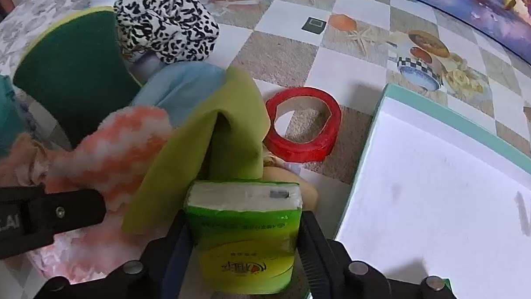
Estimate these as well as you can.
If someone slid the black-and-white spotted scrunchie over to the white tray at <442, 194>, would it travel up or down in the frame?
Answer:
down
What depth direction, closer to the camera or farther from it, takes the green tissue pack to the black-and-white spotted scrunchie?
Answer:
farther
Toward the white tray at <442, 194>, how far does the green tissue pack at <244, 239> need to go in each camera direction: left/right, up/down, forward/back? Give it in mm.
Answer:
right: 141 millimetres; up: 3 millimetres; forward: 46 millimetres
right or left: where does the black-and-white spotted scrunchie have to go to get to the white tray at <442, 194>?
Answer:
right
